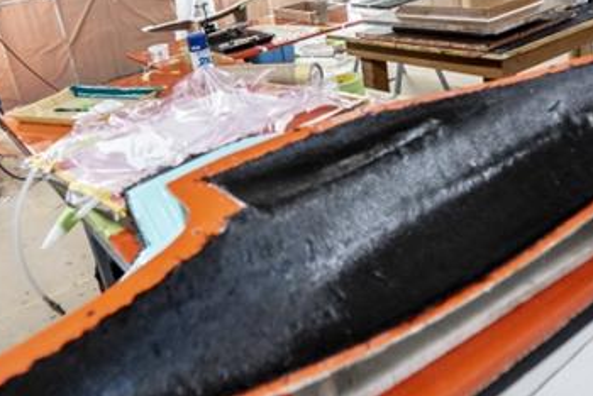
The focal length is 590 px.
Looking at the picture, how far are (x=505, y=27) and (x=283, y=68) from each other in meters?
0.78

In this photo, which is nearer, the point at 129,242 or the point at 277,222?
the point at 277,222

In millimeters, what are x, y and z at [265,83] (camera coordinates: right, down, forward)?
(-104, -388, 1931)

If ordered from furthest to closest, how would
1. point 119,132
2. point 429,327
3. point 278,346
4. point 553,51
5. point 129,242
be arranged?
point 553,51 → point 119,132 → point 129,242 → point 429,327 → point 278,346

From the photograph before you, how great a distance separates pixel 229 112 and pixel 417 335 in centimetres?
98

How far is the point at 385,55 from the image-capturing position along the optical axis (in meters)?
2.28

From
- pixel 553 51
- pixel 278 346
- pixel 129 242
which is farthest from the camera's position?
pixel 553 51

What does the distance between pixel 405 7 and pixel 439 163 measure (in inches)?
53.5

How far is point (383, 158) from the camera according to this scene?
3.45 feet

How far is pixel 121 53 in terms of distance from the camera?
6.93m

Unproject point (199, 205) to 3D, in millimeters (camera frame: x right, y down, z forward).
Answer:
(-168, 9, 1024)

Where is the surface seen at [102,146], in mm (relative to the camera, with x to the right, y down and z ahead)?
(-516, -144, 1560)

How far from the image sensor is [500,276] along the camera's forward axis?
79cm

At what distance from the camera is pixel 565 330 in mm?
875

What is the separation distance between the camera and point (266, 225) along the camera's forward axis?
0.91 m

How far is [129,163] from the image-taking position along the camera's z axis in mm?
1441

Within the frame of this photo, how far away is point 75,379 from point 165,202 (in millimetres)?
523

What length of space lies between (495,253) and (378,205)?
0.64 feet

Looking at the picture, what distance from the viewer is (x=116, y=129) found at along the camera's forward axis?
5.56 feet

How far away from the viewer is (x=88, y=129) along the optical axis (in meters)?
1.75

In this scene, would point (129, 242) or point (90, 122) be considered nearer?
point (129, 242)

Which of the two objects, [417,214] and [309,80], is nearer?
[417,214]

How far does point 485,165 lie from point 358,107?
64cm
